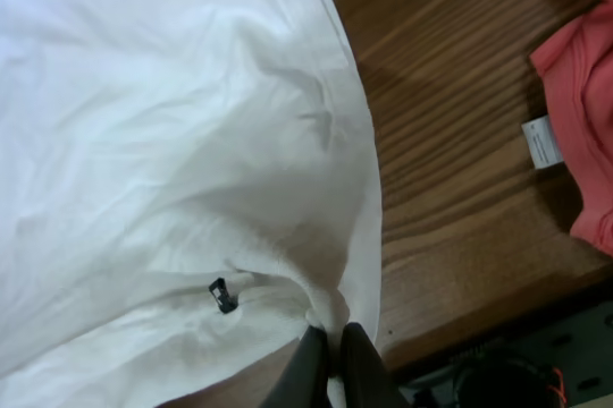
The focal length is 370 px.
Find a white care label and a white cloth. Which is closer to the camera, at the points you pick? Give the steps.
White care label: at (545, 152), depth ≈ 24.1 cm
White cloth: at (179, 164), depth ≈ 28.2 cm
Compare the depths: 24.1 < 28.2
Closer: white care label
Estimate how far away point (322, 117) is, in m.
0.26
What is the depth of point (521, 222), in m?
0.26
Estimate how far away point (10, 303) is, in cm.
31.4
